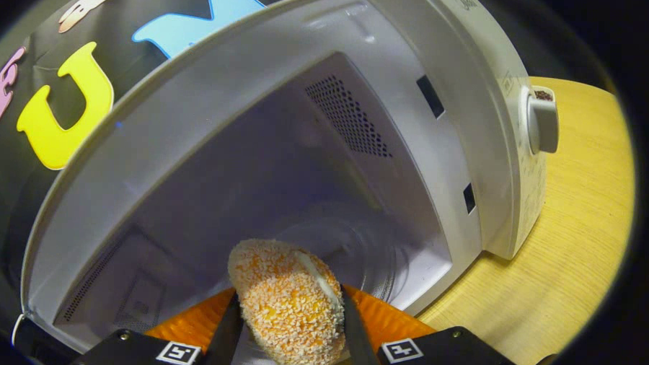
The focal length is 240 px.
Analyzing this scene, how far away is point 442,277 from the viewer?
143 millimetres

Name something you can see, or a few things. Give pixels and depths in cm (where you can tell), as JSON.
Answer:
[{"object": "bun", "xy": [287, 313], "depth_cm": 9.9}, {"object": "microwave", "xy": [431, 73]}, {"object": "round knob", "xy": [541, 121]}, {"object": "round glass turntable", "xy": [363, 249]}]

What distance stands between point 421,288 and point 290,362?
107mm

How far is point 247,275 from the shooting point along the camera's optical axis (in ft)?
0.370

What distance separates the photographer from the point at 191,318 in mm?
82

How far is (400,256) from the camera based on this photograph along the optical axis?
0.569 ft

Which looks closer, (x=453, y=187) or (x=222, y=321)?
(x=222, y=321)

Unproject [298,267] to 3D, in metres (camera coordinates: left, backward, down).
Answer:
(0.013, -0.119, 0.054)

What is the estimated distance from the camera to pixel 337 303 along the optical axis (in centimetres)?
11.2

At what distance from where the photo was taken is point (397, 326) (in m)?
0.085

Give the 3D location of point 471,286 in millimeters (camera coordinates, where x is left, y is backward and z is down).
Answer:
(-163, -187, 119)

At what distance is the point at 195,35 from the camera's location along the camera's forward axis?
0.368 metres

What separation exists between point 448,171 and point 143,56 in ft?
1.999

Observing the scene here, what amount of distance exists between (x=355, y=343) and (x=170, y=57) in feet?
1.981

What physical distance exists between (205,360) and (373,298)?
0.323 feet

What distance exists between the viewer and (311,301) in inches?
4.14

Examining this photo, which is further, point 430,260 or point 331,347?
point 430,260

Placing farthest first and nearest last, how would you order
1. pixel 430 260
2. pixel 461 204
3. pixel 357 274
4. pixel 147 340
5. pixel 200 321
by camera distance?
1. pixel 357 274
2. pixel 430 260
3. pixel 461 204
4. pixel 200 321
5. pixel 147 340
